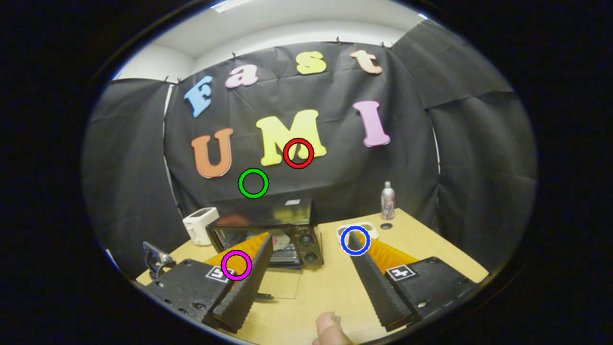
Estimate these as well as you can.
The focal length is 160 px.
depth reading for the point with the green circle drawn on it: 31.4 in.
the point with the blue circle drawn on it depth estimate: 4.8 in.
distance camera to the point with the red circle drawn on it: 31.1 in.
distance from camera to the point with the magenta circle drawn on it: 3.1 in.
